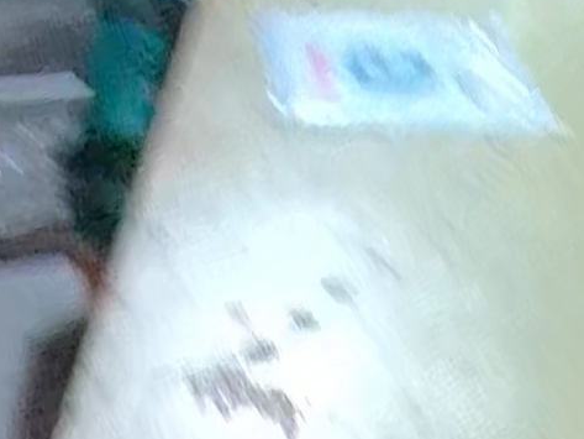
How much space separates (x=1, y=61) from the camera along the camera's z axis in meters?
1.941

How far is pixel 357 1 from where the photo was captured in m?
0.983

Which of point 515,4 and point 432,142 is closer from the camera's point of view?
point 432,142

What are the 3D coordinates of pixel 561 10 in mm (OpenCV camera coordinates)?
(323, -250, 1023)

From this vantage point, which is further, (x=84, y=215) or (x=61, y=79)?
(x=84, y=215)

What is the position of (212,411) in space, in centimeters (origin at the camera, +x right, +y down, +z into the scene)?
(-4.3, 10.5, 47.0)

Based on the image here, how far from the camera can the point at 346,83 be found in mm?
746

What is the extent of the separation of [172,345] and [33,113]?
104.8cm

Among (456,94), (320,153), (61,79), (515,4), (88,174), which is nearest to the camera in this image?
(320,153)

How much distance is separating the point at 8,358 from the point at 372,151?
3.224ft

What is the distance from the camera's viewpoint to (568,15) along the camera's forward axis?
1022 mm

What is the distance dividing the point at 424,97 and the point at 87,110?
0.849m

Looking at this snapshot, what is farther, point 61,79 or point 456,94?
point 61,79

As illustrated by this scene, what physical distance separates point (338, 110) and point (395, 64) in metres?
0.095

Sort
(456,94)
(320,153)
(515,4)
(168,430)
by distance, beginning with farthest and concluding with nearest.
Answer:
(515,4)
(456,94)
(320,153)
(168,430)

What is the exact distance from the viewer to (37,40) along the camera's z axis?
1.901 metres

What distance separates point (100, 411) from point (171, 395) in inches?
1.56

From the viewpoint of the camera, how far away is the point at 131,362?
493 millimetres

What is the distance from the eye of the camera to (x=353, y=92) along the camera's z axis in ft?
2.423

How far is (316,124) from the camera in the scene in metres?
0.696

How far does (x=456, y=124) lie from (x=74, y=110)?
89.5cm

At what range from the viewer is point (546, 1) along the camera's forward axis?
102.3 centimetres

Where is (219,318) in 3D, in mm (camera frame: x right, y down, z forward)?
(-44, 60, 527)
